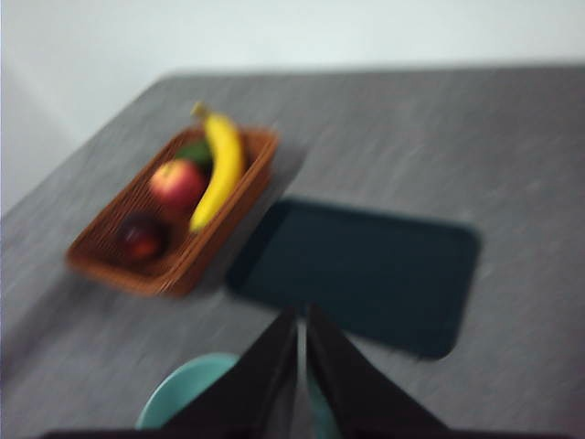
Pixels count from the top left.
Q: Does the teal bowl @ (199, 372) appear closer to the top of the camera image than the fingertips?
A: No.
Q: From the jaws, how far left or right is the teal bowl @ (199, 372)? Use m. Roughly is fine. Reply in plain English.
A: Lining my fingers up with the teal bowl @ (199, 372) takes a sideways move of 0.09 metres to the left.
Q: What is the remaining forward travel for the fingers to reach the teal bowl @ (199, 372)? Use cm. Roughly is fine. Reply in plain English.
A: Along the tool axis, the teal bowl @ (199, 372) sits beyond the tool tip by 21 centimetres.
